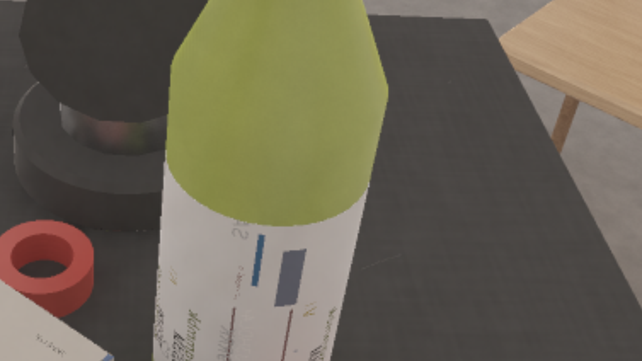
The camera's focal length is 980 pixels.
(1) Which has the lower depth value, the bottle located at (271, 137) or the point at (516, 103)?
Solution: the bottle located at (271, 137)
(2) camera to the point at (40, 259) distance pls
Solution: 20.2 in
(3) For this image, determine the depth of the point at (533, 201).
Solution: 24.1 in
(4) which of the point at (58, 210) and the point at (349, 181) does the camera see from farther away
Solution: the point at (58, 210)
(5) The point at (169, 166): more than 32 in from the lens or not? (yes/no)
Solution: no
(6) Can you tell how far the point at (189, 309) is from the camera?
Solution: 14.8 in
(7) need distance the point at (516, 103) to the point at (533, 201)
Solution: 4.1 in
